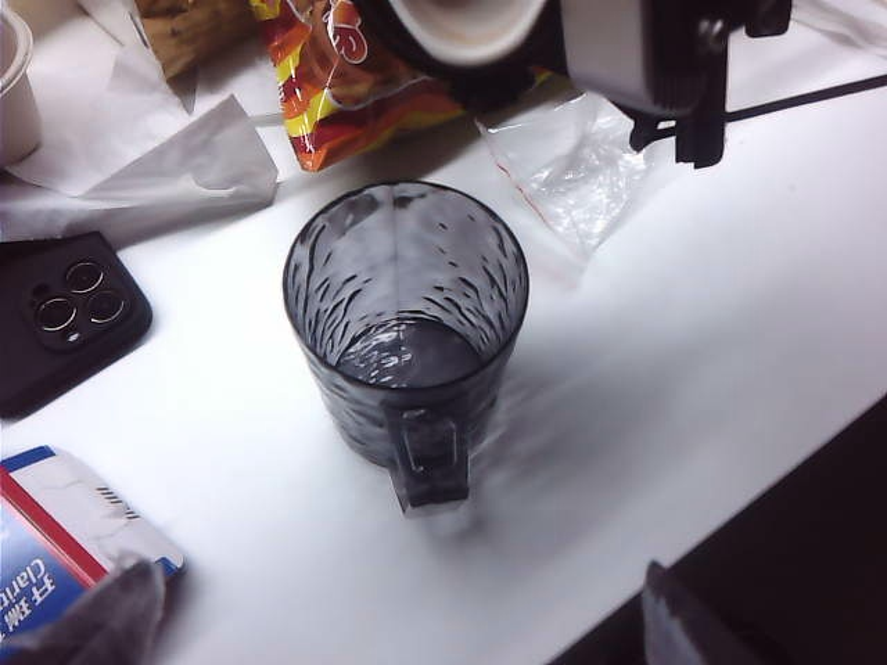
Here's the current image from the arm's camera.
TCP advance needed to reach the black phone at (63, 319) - 17.8 centimetres
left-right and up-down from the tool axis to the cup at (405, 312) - left by 1.5 centimetres, down by 4.8 centimetres
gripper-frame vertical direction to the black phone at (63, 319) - down
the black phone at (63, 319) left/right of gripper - left
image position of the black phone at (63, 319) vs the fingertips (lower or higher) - higher
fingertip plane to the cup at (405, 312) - 18.5 centimetres
